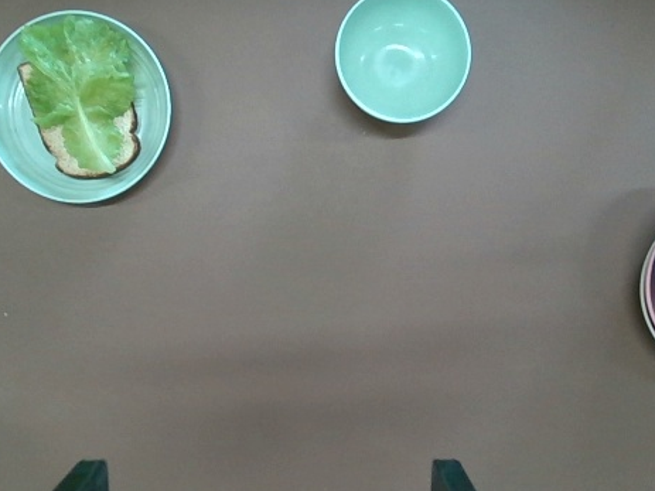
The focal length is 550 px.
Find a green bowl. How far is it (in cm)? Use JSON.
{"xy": [403, 43], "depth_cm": 57.8}
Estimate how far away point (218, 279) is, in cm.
61.0
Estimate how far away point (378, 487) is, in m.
0.624
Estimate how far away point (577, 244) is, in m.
0.605
